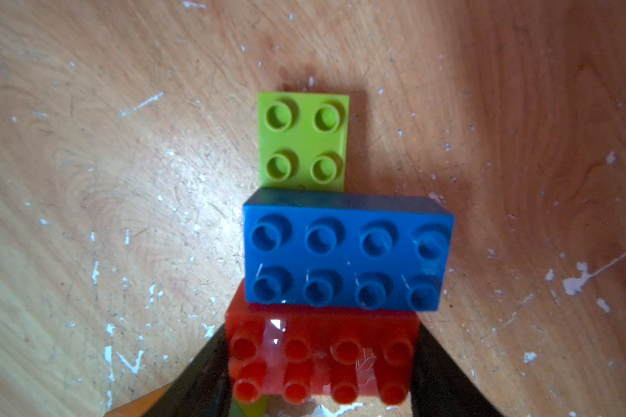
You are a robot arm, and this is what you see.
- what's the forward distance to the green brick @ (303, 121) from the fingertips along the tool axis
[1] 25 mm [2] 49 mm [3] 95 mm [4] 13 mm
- 1
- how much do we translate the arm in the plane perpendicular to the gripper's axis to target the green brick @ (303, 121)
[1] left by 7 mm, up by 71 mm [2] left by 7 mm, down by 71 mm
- 1
